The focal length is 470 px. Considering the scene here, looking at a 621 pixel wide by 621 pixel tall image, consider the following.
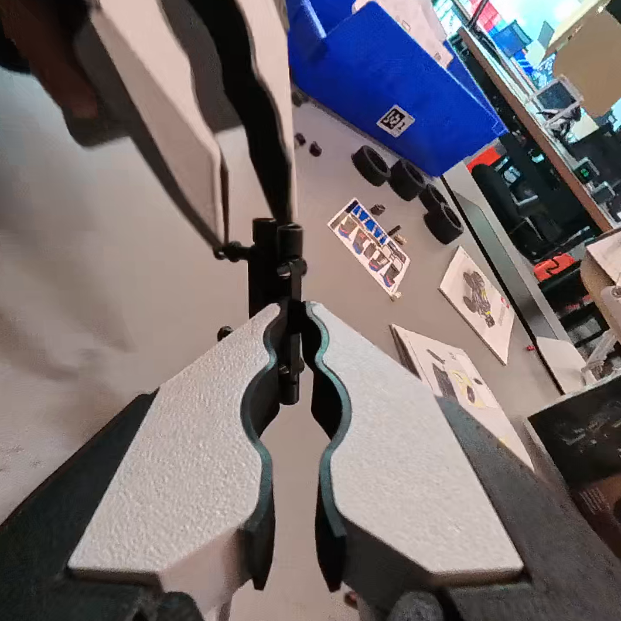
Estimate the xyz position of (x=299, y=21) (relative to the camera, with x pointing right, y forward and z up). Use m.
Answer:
(-0.012, 0.492, 0.282)

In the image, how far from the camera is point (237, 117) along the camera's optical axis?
0.17 metres

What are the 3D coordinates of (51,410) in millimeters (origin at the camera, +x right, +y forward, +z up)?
(-89, 157, -35)

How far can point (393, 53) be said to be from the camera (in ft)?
1.61

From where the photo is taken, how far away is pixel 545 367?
55.8 centimetres

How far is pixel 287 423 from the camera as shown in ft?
0.75

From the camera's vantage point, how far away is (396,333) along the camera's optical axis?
35.0 cm

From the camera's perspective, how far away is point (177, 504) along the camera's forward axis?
69mm

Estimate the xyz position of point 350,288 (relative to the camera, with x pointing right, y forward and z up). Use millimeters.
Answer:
(28, 347, 14)

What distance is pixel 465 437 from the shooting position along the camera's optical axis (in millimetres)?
84

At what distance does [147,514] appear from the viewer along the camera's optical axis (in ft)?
0.22

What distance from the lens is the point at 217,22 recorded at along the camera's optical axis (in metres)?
0.16

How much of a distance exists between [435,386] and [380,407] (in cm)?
25.7
